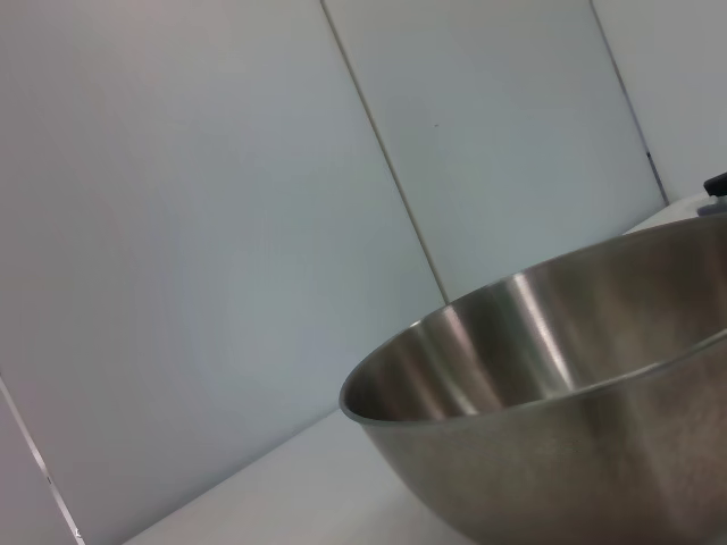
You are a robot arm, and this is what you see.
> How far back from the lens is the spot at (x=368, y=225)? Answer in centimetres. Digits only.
68.0
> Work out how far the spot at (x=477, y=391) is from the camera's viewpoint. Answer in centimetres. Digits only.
38.9
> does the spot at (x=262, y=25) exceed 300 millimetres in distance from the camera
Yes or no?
yes
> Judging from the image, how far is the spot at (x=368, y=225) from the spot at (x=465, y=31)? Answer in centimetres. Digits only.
25.3
